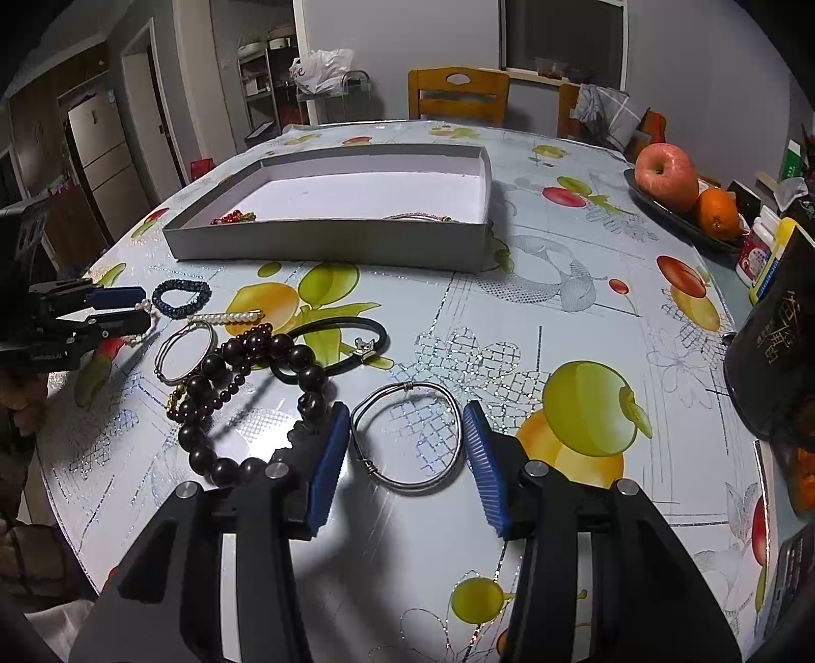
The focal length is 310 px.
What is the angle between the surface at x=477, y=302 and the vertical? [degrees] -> Roughly 90°.
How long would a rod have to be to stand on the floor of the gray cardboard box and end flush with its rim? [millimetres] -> Roughly 35 mm.
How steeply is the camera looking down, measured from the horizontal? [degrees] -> Roughly 48°.
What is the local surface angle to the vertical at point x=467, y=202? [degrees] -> Roughly 89°.
